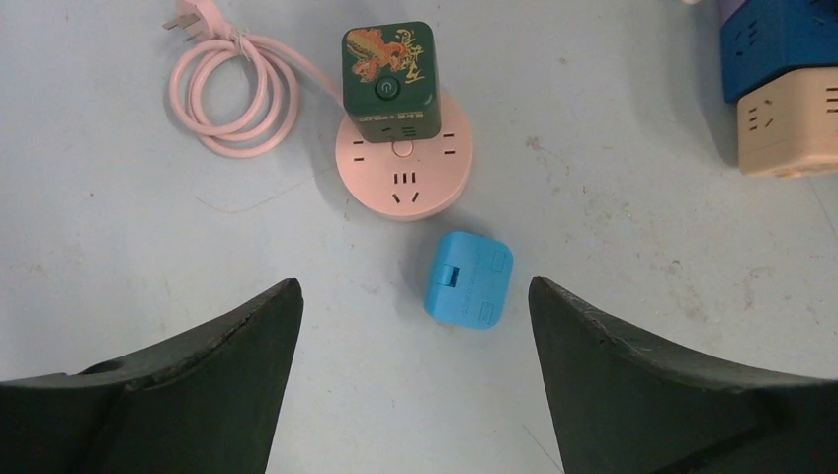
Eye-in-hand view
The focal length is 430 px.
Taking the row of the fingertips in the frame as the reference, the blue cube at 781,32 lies above it.
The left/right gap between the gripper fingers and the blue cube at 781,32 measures 23 centimetres right.
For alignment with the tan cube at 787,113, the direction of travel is right.
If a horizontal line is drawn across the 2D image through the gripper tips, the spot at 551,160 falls above it.
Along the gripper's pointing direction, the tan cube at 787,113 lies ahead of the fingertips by 15 centimetres.
